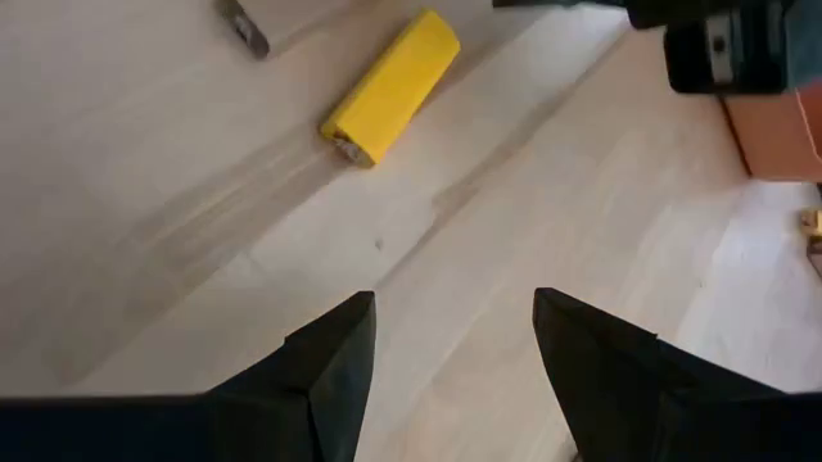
Operator: Let's figure out how wide the yellow block seen at column 369, row 119 is.
Robot: ~2.3 cm
